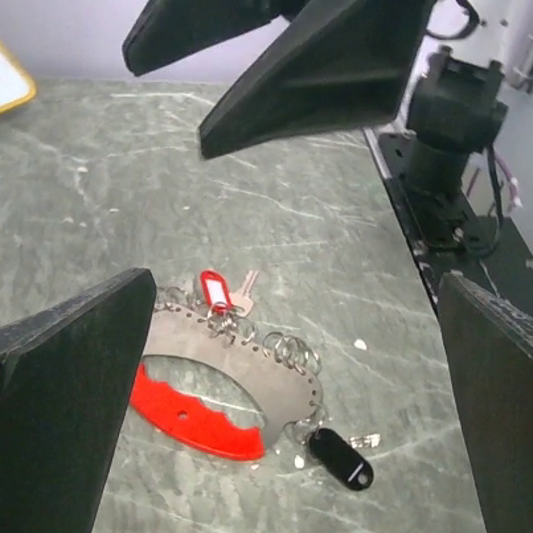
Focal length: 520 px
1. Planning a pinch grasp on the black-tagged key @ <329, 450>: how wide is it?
~2.1 cm
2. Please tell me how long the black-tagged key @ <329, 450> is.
~5.0 cm
